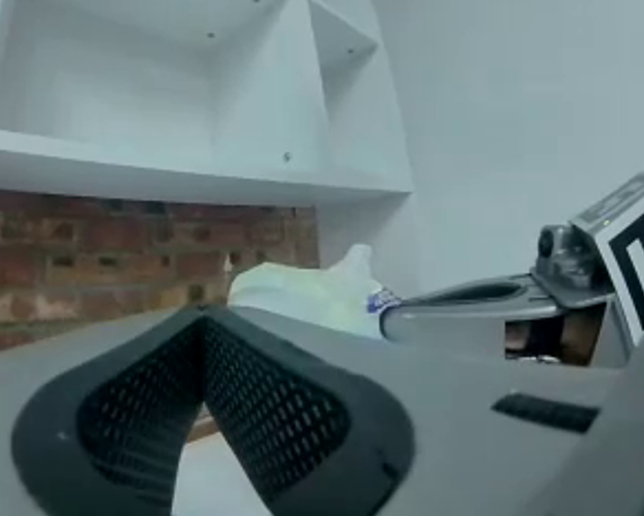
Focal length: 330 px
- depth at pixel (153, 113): 18.3 inches
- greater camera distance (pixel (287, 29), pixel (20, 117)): Pixel (287, 29)
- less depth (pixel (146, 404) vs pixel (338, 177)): Pixel (146, 404)
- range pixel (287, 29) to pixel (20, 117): 16.9 inches
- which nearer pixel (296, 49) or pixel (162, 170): Pixel (162, 170)
